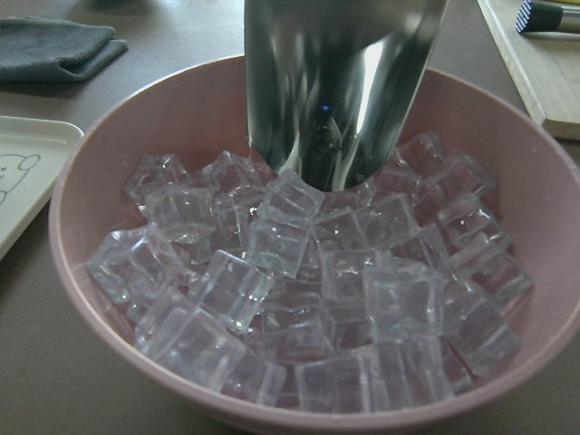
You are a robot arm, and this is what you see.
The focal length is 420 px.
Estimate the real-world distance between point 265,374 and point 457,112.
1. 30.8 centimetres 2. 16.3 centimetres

2

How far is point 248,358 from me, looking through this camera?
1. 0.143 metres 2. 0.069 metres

1

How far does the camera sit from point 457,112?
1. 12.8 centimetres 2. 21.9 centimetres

2

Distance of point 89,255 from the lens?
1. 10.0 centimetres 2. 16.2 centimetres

2

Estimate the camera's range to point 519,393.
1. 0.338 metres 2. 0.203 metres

2

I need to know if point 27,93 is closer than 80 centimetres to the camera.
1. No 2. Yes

2

